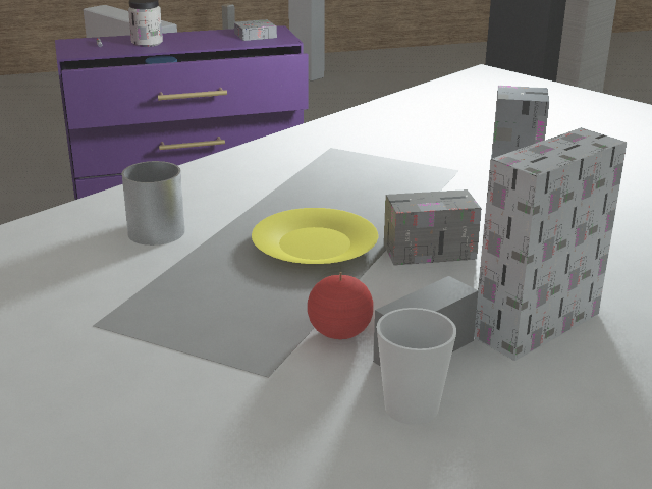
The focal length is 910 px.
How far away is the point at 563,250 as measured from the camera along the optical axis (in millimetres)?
1022

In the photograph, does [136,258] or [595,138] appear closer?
[595,138]

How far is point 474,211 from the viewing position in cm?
122.3

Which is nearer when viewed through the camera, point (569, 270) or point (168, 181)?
point (569, 270)

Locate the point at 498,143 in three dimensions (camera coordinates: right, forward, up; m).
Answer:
(0.245, 1.294, 0.144)

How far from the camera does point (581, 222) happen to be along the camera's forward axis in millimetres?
1025

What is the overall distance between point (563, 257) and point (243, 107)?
1251mm

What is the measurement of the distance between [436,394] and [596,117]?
1.050 meters

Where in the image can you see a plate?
(315, 235)

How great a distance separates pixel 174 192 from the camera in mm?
1275

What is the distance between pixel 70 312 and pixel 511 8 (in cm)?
205.3

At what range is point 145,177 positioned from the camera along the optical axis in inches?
52.19

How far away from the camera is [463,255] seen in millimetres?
1251

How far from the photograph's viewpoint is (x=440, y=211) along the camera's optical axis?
3.985 ft

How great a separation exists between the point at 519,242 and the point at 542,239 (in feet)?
0.087

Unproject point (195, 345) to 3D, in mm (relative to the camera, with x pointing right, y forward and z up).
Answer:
(-152, 1061, -118)

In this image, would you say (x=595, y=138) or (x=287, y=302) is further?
(x=287, y=302)

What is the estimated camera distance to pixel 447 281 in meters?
1.063

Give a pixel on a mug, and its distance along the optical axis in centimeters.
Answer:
(154,203), 126.3 centimeters

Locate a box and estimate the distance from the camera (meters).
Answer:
(431, 226), 1.223 meters
